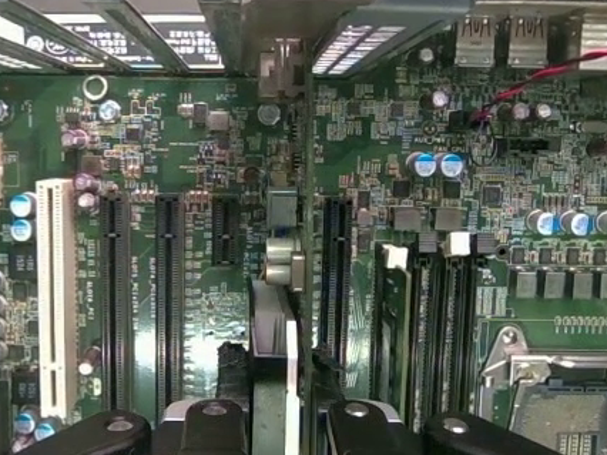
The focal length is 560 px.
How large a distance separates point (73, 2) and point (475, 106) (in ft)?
0.497

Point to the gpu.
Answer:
(272,314)

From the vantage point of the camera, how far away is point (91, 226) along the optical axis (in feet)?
0.665

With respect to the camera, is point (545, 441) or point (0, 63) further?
point (545, 441)

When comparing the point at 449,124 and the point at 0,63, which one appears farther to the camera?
the point at 449,124

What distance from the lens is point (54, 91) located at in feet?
0.640

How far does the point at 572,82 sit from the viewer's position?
210mm

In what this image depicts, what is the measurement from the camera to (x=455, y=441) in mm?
100

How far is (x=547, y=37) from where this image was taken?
19.4 cm

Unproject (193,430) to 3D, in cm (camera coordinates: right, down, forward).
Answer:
(-1.9, 3.5, 9.8)

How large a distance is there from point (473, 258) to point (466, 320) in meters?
0.026

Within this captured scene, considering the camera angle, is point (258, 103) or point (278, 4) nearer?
point (278, 4)

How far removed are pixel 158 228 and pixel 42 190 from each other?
0.143 ft

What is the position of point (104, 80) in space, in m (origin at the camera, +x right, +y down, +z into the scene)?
(-0.073, -0.054, 0.196)

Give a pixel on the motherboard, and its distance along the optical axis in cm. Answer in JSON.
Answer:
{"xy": [177, 126], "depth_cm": 20.1}

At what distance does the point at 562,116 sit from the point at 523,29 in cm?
4.0

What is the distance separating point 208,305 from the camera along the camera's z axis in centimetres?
21.1

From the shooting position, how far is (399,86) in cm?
20.6

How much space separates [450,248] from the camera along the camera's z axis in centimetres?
19.7
